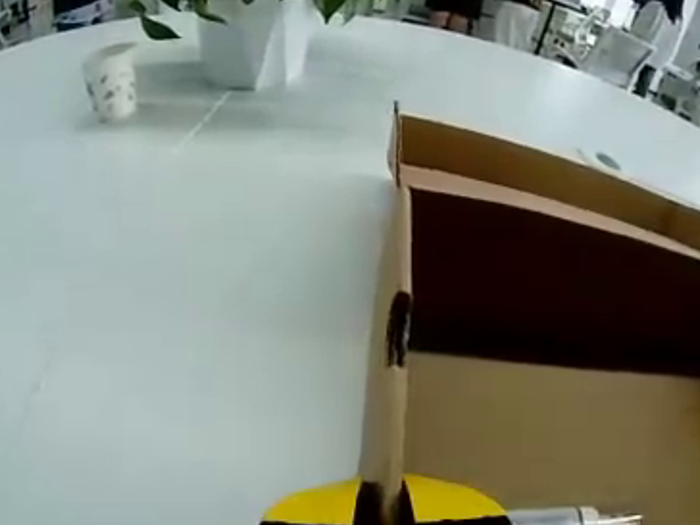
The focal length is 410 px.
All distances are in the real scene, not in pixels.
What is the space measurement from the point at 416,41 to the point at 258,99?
1.511 feet

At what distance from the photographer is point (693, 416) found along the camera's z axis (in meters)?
0.196

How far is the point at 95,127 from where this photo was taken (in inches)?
15.53

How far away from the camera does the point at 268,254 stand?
10.60 inches

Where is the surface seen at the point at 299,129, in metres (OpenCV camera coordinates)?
(-0.053, -0.136, 0.398)

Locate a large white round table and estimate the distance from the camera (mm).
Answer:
(47, 345), 202 mm

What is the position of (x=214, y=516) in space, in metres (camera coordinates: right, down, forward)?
(-0.065, 0.113, 0.152)

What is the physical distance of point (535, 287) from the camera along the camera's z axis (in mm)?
197

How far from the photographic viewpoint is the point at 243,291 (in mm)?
246

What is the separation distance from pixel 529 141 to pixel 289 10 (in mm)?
325

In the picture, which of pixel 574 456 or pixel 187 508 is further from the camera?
pixel 574 456

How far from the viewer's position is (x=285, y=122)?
408 mm

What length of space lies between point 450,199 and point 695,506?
0.247 meters

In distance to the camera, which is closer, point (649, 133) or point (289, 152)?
point (289, 152)

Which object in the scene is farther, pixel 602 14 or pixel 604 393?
pixel 602 14

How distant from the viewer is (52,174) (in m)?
0.329

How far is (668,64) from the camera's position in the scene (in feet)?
6.989

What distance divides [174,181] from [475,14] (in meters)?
2.728

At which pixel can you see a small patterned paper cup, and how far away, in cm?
(110, 81), 36.3 cm
